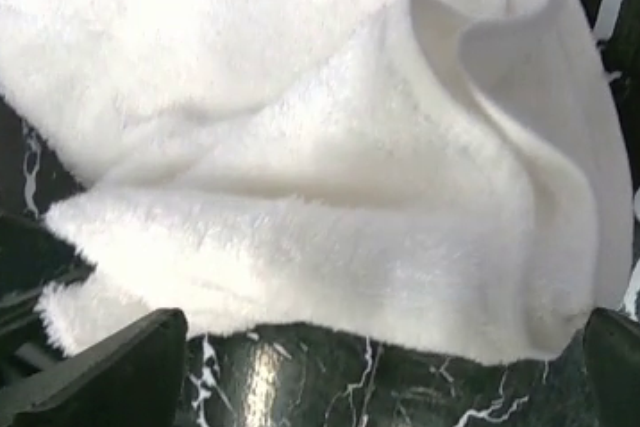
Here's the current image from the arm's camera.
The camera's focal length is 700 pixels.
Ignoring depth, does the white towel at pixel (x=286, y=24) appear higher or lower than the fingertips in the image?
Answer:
higher
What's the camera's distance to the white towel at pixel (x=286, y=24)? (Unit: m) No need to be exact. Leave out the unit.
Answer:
0.23
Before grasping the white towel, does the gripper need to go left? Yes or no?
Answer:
yes
